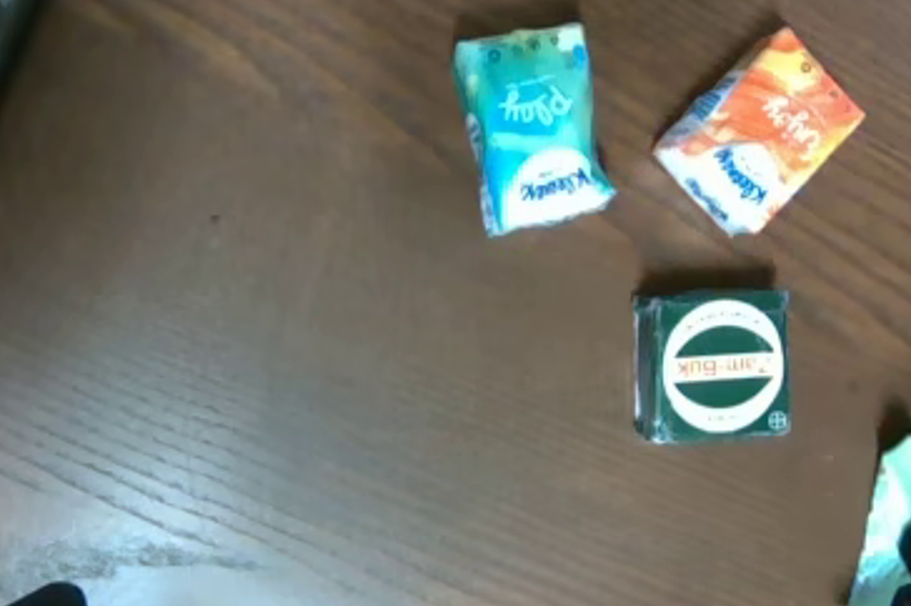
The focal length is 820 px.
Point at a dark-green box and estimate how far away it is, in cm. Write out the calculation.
Position in the image: (709, 334)
Edge pixels: (638, 368), (788, 364)
Size in pixels = √((788 - 638)² + (368 - 364)²) = 150 px
Real size ≈ 6.5 cm
Distance = focal length · real size / size in pixels = 820 · 6.5 / 150 = 35.5 cm
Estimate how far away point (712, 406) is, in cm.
34.4
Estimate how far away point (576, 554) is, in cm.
36.3
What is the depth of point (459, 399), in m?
0.349
